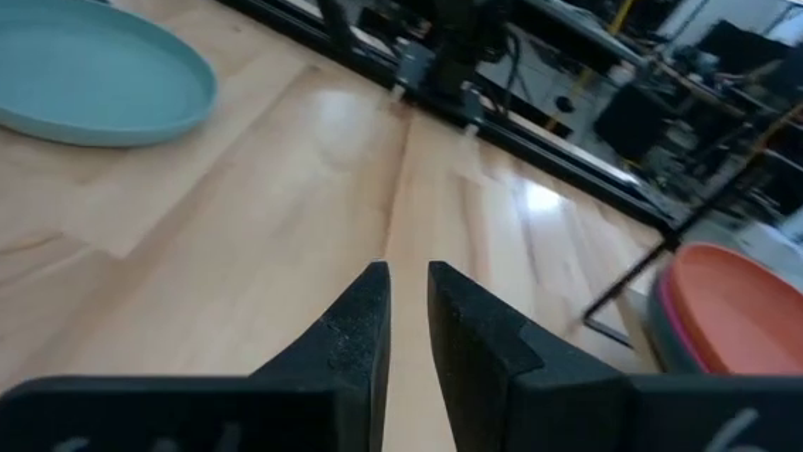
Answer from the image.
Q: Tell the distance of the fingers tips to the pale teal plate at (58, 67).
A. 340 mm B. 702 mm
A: A
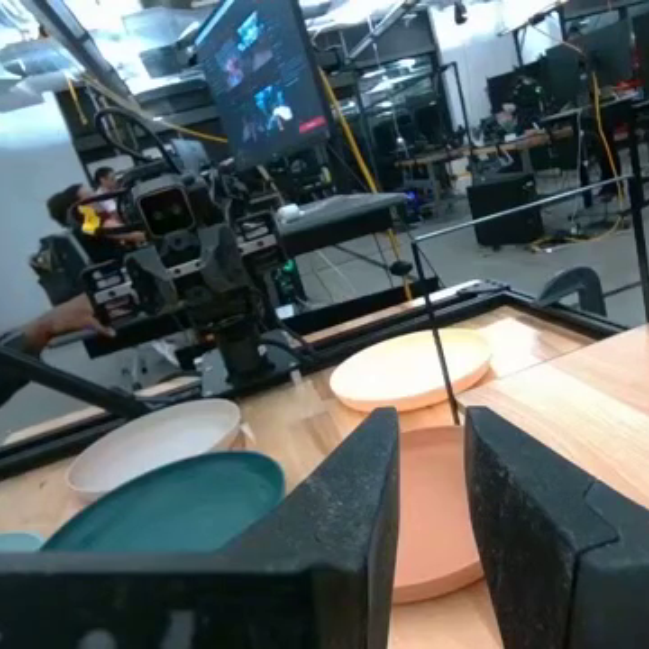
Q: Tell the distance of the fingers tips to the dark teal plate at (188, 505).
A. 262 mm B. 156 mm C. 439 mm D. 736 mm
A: C
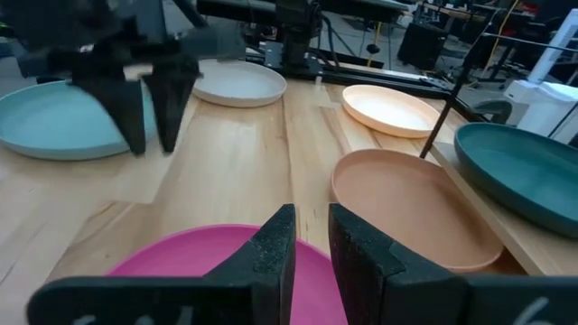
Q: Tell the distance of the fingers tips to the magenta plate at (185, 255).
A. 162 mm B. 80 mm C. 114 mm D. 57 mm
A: A
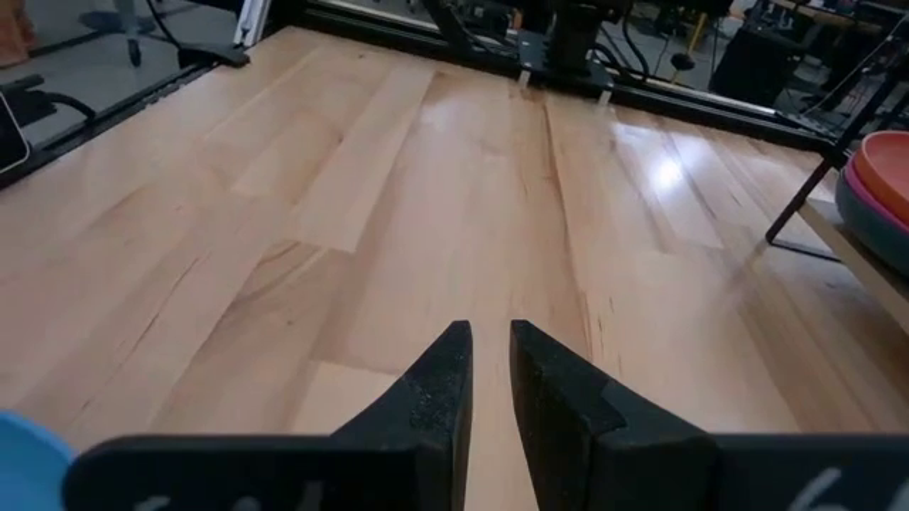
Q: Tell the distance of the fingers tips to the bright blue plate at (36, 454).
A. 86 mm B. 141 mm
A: B
